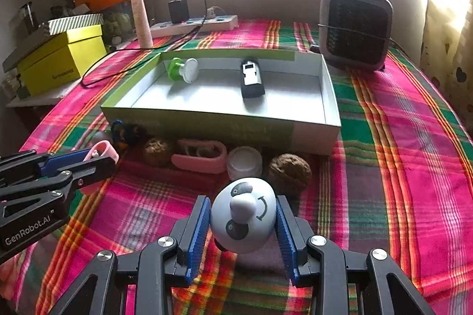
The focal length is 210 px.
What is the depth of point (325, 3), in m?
0.239
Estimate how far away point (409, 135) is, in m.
0.182
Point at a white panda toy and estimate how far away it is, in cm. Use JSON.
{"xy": [243, 211], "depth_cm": 10.4}
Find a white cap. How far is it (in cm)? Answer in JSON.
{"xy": [245, 162], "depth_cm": 15.5}
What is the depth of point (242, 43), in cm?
36.3
